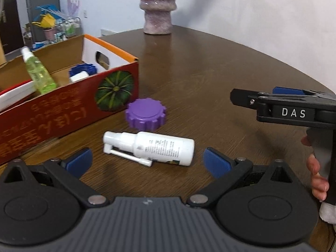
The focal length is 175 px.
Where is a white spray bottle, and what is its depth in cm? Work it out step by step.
Position in the image: (156, 147)
Edge pixels: (145, 165), (150, 132)
Apparent size = √((150 - 145)² + (165 - 132)²) = 33 px
Real size ≈ 3.5 cm
Depth = focal length × real size / apparent size = 175 × 3.5 / 33 = 18.6 cm
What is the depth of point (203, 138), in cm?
20.9
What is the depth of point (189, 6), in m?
0.685
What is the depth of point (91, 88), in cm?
19.8
